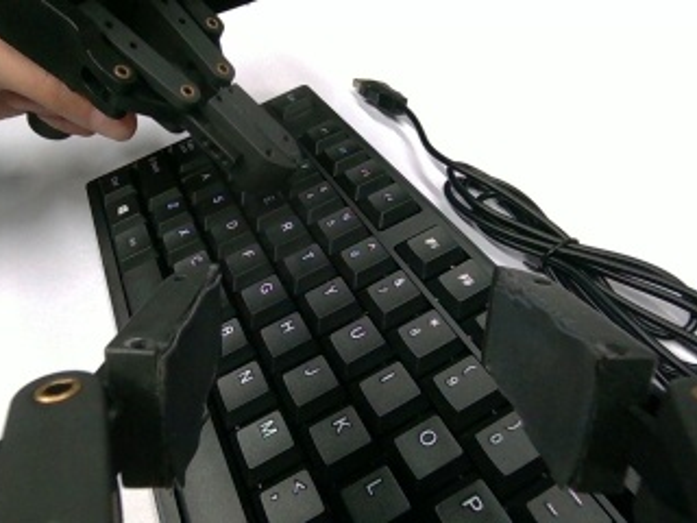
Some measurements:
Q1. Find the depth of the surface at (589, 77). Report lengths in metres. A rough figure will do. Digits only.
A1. 0.26

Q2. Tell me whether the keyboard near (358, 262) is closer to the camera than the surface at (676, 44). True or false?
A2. true

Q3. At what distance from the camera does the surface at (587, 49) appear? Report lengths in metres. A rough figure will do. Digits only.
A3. 0.28

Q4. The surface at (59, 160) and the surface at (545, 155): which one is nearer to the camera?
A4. surface at (545, 155)

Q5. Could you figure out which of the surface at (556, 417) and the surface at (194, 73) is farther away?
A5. surface at (194, 73)

